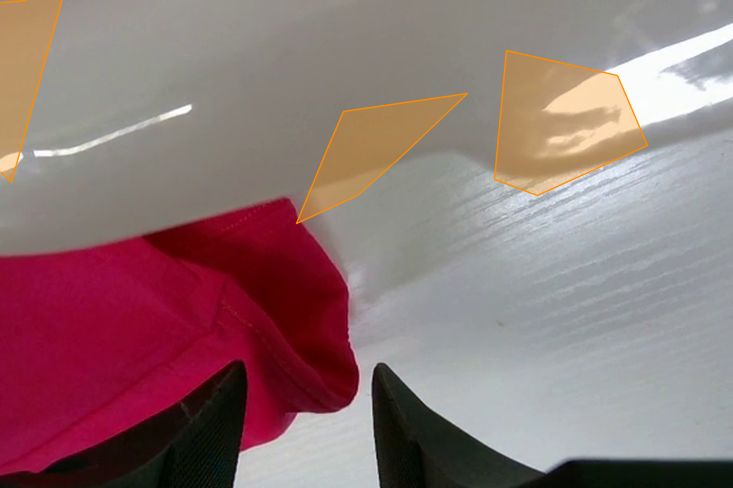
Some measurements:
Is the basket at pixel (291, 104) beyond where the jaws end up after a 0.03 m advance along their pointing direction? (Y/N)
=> Y
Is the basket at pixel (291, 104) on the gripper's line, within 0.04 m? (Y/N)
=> N
